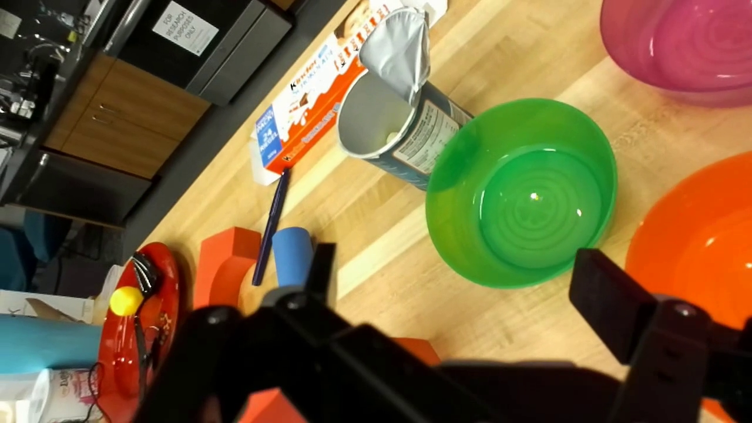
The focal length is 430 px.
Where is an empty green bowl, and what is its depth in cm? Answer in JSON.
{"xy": [523, 200], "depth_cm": 30.3}
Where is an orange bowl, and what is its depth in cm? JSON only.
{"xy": [700, 234], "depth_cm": 22.5}
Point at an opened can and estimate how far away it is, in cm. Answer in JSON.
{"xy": [423, 135], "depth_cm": 29.2}
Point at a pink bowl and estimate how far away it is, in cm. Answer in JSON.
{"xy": [704, 47], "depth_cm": 25.4}
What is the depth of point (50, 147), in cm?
305.5
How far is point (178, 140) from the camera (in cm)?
336.3
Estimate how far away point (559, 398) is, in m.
0.09
